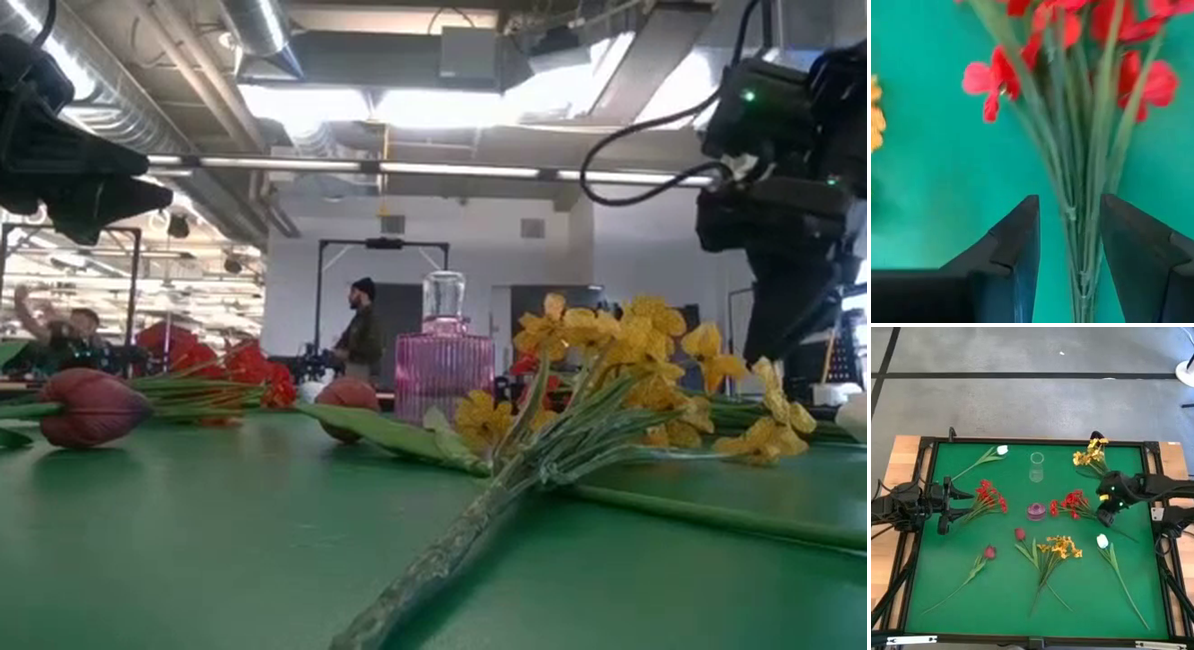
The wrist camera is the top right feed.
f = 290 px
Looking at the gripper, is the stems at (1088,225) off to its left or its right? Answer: right
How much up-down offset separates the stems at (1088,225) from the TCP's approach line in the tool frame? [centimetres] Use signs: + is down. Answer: +2.8
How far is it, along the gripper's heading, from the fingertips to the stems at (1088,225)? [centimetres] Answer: 3.2
